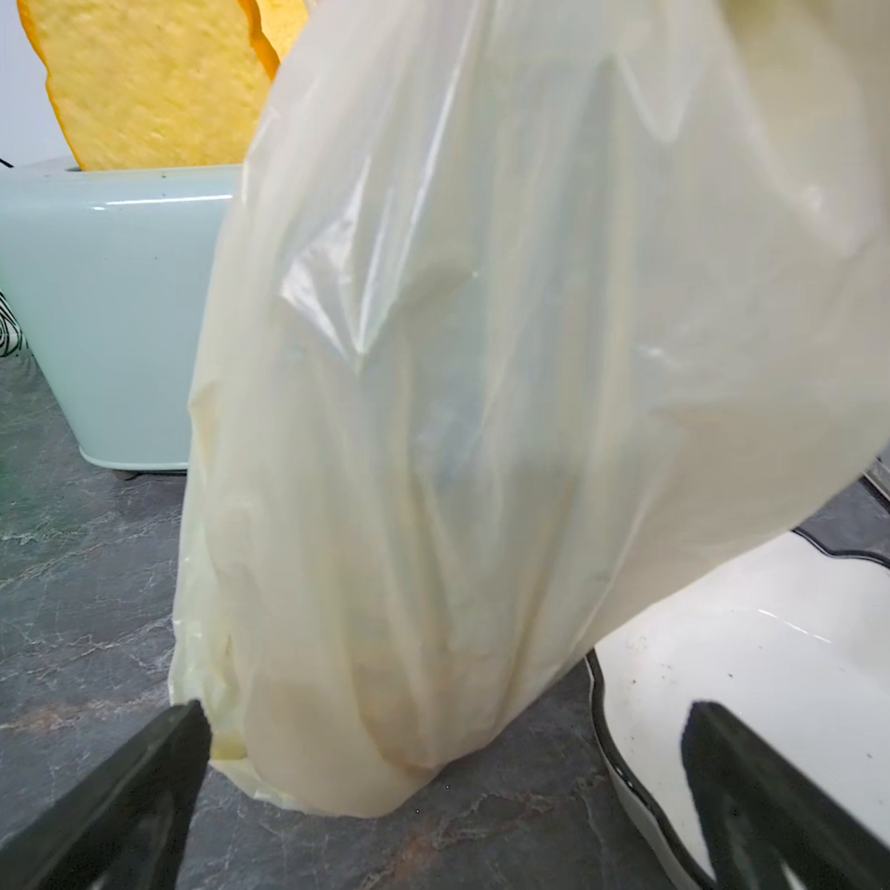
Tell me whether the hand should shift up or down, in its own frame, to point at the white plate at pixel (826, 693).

It's down in the gripper's frame.

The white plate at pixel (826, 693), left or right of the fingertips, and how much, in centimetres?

I'd say 14 cm right.

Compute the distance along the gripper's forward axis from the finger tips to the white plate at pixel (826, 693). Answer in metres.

Still 0.07 m.

